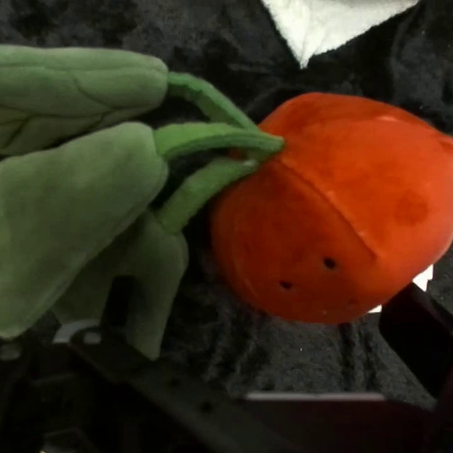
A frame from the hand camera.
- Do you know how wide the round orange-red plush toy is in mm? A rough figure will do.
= 56
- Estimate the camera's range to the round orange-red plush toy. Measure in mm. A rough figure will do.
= 130
